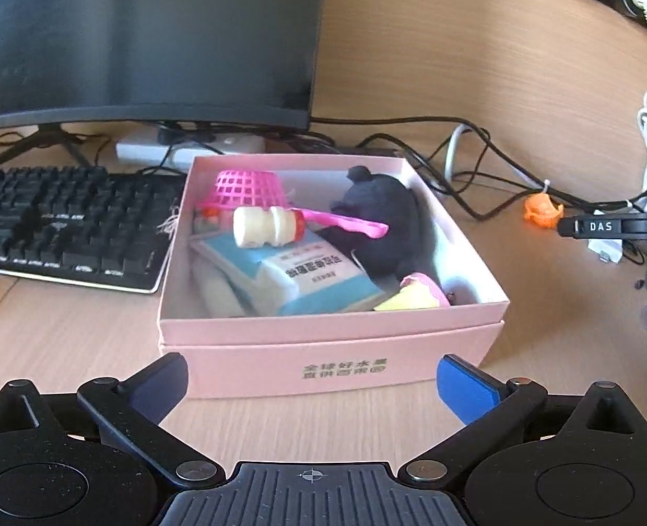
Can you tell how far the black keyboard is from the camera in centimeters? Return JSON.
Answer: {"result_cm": 26.8}
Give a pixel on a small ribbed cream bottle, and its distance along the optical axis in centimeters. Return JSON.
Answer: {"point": [266, 227], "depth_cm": 24.0}
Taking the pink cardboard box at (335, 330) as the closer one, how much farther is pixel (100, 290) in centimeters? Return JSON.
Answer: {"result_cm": 7.6}
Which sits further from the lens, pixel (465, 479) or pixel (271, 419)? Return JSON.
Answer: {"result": "pixel (271, 419)"}
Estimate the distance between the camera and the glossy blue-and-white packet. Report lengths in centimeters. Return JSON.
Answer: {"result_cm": 24.3}
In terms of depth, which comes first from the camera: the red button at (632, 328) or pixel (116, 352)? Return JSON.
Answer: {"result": null}
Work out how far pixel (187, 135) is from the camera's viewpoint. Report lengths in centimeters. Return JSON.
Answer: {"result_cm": 41.9}
